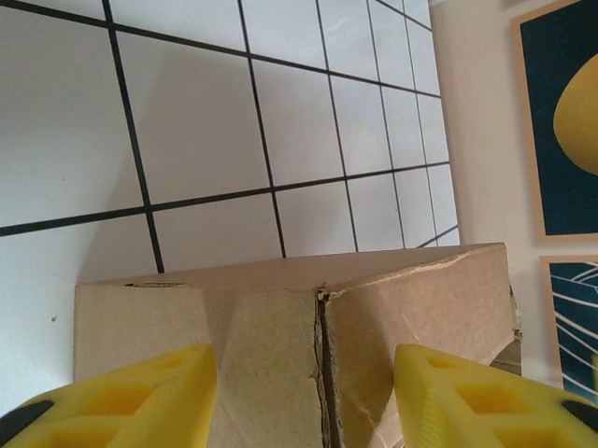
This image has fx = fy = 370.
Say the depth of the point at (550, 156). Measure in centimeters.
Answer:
That's 52.4 cm.
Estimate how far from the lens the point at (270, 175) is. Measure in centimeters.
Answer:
About 27.9 cm from the camera.
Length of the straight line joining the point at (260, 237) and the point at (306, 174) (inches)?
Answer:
My estimate is 3.0 in.
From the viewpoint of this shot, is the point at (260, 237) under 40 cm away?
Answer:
yes
